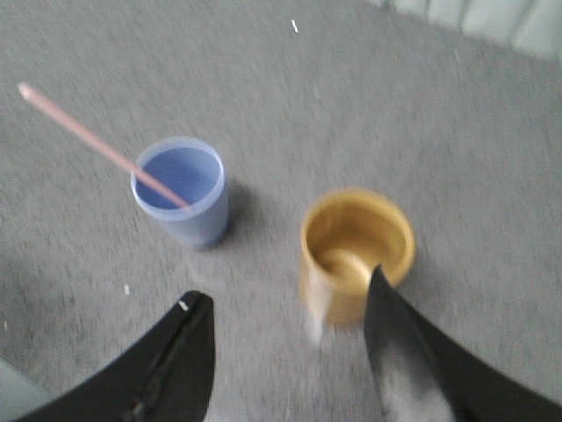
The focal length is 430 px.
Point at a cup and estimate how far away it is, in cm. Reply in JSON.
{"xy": [184, 163], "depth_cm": 40.6}
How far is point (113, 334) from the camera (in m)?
0.413
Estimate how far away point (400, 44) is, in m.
0.594
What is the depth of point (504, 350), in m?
0.399
